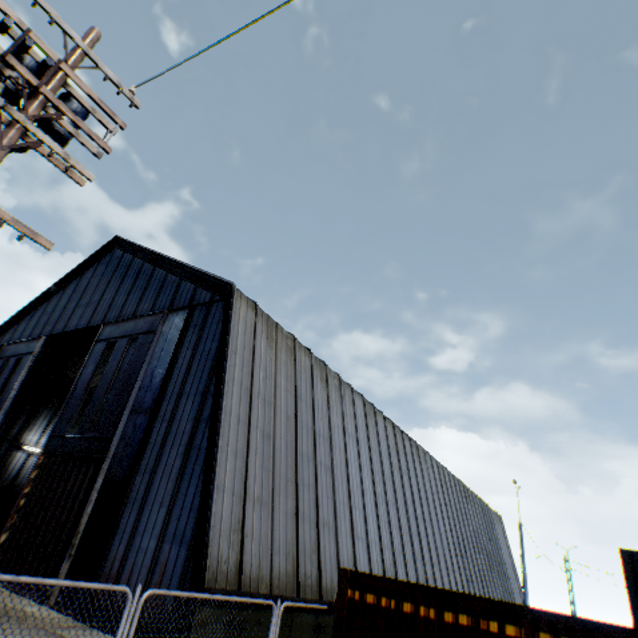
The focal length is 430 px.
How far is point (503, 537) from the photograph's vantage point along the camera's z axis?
4780cm

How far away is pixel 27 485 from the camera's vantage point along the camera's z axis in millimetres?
16813

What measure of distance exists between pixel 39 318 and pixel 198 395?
56.2 ft

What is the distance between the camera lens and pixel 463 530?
112 feet

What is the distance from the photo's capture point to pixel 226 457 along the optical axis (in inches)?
506

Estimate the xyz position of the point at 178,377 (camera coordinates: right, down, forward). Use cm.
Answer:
(-526, 216, 1572)

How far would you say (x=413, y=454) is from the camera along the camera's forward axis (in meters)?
29.0

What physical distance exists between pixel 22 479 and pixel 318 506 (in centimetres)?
2636

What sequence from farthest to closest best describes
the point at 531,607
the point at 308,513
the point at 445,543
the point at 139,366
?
the point at 445,543
the point at 139,366
the point at 308,513
the point at 531,607

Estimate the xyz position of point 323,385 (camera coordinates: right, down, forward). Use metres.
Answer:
(0.17, 3.13, 20.50)

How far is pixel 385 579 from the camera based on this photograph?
10.3 m

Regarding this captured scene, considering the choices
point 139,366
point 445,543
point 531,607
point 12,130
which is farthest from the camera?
point 445,543

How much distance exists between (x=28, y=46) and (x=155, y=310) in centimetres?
1394

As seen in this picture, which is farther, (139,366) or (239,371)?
(139,366)

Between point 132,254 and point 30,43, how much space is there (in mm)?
18461

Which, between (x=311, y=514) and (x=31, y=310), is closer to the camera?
(x=311, y=514)

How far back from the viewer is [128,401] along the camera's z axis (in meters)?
16.1

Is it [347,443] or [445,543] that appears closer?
[347,443]

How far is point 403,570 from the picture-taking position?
21659 mm

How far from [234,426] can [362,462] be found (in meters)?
9.92

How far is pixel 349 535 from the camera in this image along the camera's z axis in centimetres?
1795

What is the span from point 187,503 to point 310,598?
511cm

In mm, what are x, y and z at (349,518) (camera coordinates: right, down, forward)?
(1203, 8355, 18427)
